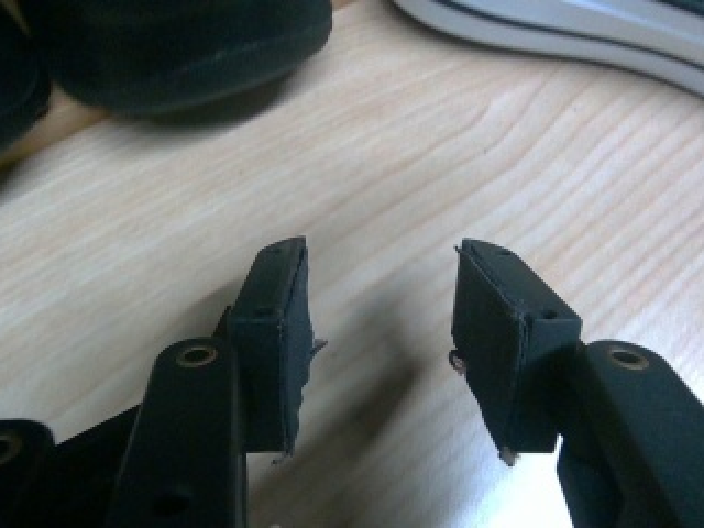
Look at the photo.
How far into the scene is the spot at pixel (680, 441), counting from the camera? 5.5 centimeters
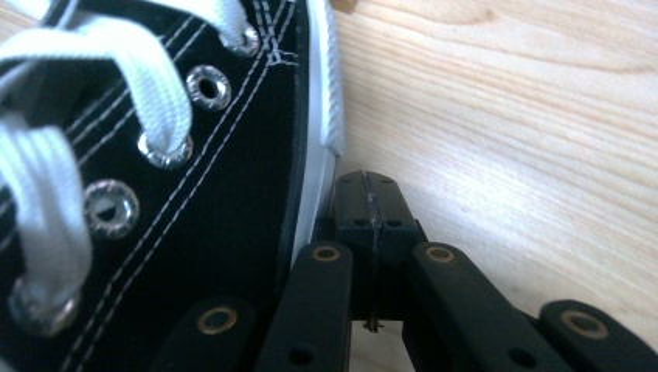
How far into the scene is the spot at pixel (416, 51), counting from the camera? 13.6 centimeters
